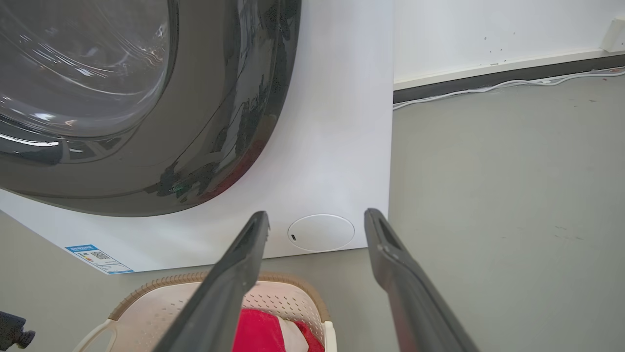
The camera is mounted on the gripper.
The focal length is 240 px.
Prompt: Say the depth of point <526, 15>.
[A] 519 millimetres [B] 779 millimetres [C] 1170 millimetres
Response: [A] 519 millimetres

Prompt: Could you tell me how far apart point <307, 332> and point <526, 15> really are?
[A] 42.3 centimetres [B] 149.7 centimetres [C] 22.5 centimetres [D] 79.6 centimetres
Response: [D] 79.6 centimetres

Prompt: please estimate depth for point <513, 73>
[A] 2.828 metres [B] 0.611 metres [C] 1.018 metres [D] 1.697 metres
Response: [B] 0.611 metres

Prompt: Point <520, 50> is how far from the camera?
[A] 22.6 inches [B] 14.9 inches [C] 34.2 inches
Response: [A] 22.6 inches

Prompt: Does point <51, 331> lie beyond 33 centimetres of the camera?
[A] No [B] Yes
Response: [B] Yes

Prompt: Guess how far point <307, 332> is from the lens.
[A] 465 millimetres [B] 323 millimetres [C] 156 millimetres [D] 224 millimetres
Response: [B] 323 millimetres

